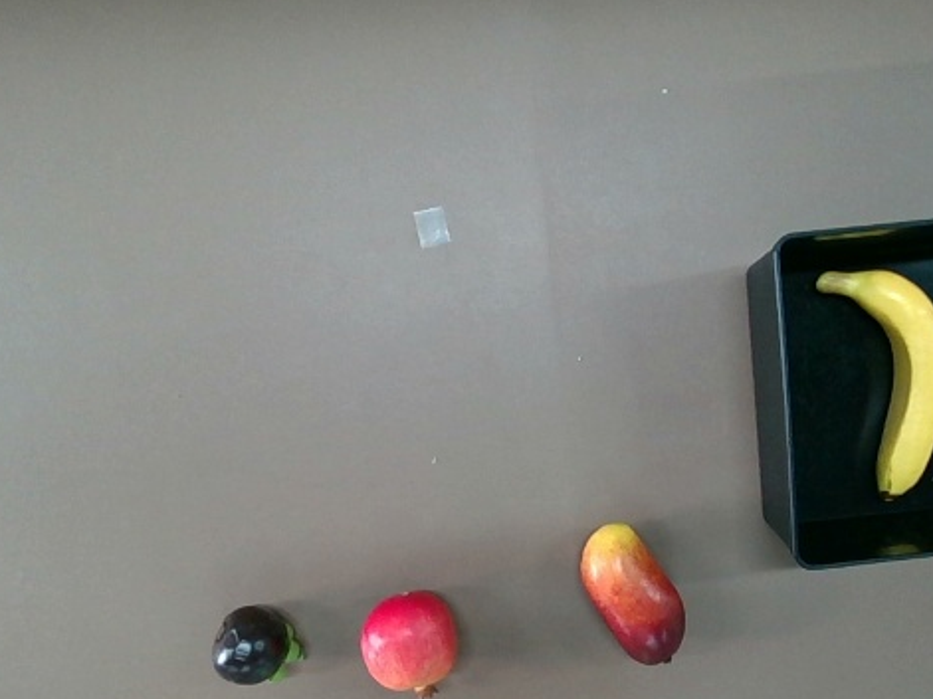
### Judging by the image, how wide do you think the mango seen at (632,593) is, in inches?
2.5 inches

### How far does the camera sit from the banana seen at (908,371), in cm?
60.9 centimetres

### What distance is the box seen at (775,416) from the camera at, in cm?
57.7 centimetres

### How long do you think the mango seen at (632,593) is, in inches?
4.6 inches

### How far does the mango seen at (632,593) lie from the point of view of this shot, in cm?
60.8 centimetres

